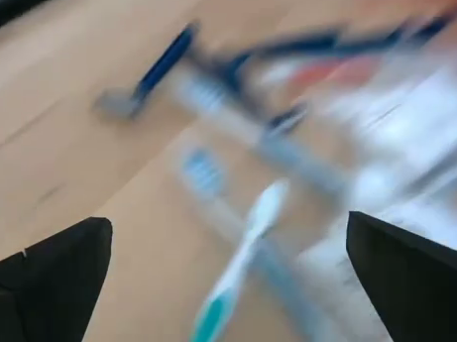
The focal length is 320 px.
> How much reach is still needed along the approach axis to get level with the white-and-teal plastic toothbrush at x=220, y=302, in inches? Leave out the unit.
1.8
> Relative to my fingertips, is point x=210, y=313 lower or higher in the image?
lower
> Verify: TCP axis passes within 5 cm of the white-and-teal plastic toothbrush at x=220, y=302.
no
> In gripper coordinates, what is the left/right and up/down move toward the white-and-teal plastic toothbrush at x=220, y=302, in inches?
right by 0.1, down by 3.1
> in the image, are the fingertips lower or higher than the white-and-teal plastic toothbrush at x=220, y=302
higher
